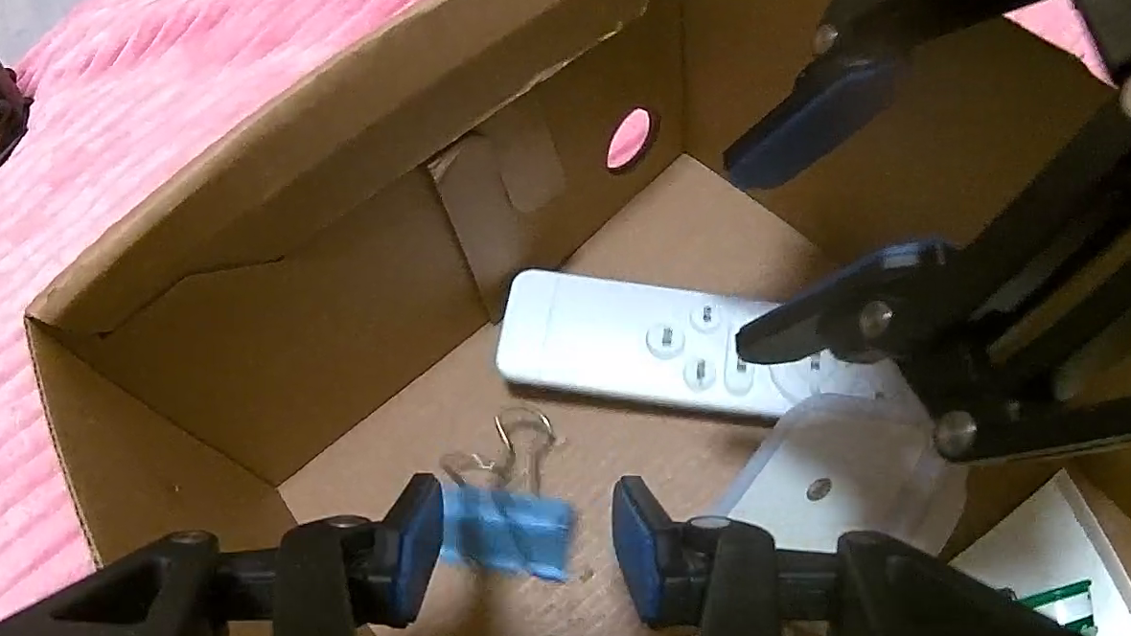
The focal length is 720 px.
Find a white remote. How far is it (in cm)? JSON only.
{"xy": [613, 341], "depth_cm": 22.7}
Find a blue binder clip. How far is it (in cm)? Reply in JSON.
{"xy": [512, 533], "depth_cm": 20.7}
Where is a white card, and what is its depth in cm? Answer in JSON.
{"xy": [1065, 572], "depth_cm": 17.1}
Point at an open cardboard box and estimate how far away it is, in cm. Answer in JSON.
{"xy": [403, 90], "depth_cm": 16.0}
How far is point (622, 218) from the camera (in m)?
0.268
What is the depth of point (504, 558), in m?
0.209
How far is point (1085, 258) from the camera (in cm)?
8.3
